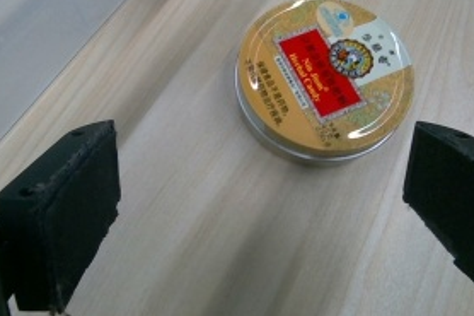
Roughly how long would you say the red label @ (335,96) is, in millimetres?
35 millimetres
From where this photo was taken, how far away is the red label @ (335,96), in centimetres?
14.2 centimetres
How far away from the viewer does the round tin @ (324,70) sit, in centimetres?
14.7 centimetres
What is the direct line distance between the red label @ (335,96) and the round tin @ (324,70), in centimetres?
1.2 centimetres
